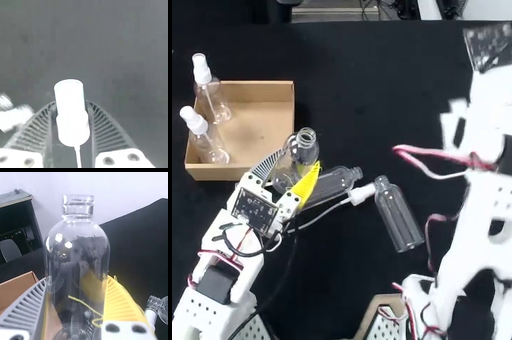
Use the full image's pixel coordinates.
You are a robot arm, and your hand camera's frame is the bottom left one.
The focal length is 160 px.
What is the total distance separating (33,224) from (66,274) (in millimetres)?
1447

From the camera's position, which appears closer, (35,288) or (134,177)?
(35,288)

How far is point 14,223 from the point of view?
52.78 inches

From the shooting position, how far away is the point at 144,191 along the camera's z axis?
0.750 metres

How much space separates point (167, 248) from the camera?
43.0cm

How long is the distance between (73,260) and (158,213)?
67.1cm

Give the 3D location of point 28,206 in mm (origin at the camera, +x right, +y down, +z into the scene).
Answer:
(-486, -437, 1381)

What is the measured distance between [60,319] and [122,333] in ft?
0.146

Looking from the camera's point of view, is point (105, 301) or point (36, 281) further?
point (36, 281)

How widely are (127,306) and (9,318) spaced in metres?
0.064

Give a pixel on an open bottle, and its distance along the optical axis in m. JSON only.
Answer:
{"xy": [77, 252], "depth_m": 0.089}

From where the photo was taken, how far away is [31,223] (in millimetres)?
1428

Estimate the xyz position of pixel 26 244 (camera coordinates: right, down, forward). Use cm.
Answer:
(-51.1, -10.1, 138.9)

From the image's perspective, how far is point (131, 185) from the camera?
30.83 inches

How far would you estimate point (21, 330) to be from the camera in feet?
0.248

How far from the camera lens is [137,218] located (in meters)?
0.655

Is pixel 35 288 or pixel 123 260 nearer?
pixel 35 288

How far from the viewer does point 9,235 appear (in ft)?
4.271
